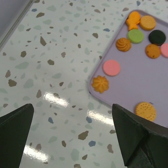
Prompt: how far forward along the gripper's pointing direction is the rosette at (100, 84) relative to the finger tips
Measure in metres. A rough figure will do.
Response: 0.14m ahead.

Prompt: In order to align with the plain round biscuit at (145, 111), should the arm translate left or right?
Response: For the plain round biscuit at (145, 111), it's right.

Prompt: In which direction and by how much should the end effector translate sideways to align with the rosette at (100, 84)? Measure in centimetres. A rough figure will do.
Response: 6cm to the right to line up with the rosette at (100, 84).

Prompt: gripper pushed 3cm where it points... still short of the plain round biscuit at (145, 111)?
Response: yes

